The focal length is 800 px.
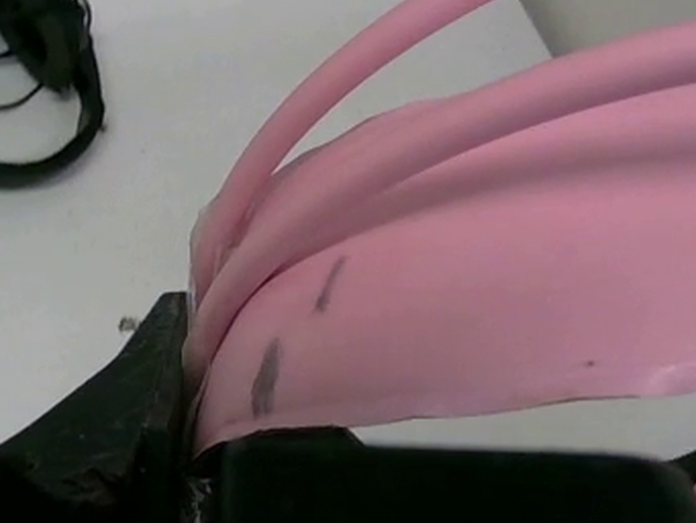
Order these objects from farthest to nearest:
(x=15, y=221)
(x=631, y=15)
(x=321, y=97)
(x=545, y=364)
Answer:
(x=631, y=15)
(x=15, y=221)
(x=321, y=97)
(x=545, y=364)

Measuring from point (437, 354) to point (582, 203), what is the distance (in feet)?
0.070

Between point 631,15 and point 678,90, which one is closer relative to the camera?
point 678,90

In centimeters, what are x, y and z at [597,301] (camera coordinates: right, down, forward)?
(2.3, 0.4, 7.8)

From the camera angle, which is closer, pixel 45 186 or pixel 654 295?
pixel 654 295

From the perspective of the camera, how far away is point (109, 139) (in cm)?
62.5

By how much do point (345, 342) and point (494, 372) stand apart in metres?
0.016

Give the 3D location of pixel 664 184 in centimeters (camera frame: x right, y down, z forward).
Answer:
(3.1, -0.8, 8.3)

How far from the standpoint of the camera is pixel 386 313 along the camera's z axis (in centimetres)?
8.6

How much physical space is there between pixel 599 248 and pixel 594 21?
0.879 meters

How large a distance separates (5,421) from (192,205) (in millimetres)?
222

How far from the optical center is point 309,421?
0.284 ft

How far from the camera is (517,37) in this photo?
0.900m

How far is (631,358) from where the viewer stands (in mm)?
75

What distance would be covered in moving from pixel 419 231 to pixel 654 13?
2.732 feet

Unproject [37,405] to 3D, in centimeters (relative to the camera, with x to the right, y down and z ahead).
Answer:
(-21.0, 9.8, 52.4)

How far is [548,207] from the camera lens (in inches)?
3.35

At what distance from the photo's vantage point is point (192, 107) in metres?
0.674

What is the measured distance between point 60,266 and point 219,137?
183mm

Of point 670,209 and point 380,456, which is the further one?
point 670,209

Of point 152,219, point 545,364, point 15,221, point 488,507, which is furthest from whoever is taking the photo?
point 152,219

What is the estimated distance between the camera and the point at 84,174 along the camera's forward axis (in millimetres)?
603

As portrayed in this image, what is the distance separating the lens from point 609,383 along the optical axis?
0.243ft
